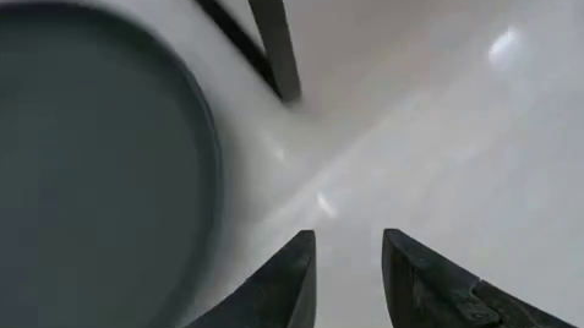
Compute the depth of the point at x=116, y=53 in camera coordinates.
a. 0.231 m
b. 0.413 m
a. 0.231 m
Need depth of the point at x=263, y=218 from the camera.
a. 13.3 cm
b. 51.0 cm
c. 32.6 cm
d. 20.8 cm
d. 20.8 cm
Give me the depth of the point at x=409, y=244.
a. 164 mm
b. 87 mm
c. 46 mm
b. 87 mm
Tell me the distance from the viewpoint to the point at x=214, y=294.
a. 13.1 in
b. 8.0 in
b. 8.0 in
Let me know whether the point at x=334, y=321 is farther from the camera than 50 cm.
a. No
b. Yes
a. No
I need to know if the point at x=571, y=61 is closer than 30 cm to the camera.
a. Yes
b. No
a. Yes
